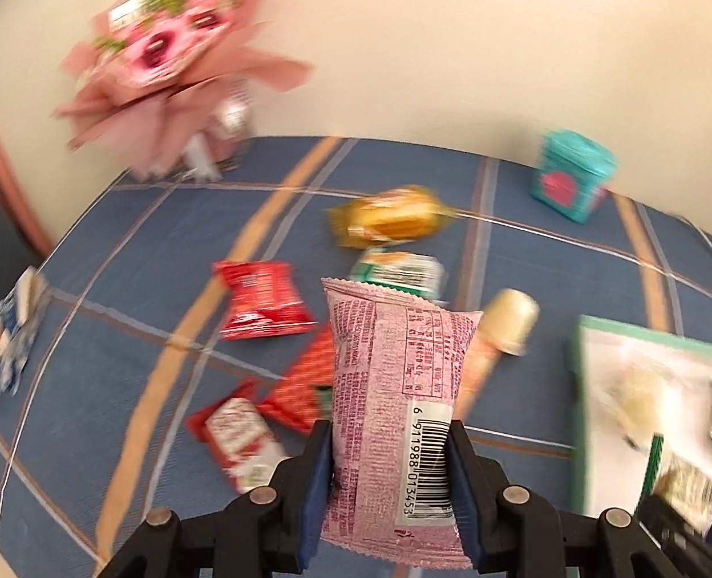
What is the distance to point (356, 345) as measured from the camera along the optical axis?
4.40 inches

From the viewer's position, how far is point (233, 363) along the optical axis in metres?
0.268

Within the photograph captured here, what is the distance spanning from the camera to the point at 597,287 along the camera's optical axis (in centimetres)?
28.7

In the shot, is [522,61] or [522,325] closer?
[522,325]

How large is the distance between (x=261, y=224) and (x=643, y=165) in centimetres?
52.0

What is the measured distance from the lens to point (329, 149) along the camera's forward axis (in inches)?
18.86

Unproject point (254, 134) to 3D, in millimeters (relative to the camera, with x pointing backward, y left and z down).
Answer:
(-538, 173, -266)

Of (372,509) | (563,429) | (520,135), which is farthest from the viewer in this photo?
(520,135)

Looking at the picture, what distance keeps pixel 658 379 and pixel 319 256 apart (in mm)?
314

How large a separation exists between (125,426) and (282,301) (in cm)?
17.9

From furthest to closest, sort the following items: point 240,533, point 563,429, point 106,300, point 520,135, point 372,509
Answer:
point 520,135, point 106,300, point 563,429, point 372,509, point 240,533

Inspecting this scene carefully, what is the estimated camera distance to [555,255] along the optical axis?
0.317 m

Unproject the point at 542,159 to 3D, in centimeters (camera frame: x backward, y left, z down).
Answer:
(-34.9, -21.1, -15.9)

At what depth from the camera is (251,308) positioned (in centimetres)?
25.8

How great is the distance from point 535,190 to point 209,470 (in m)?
0.444

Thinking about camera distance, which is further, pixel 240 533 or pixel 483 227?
pixel 483 227

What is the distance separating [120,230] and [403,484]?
51.0 cm

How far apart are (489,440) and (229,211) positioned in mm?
371

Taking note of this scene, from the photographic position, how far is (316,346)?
0.265 m

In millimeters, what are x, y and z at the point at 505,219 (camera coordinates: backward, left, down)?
(-354, -161, -81)

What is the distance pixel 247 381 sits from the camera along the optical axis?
23.8 cm

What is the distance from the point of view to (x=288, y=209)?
0.389 meters

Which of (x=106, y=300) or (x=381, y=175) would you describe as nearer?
(x=106, y=300)
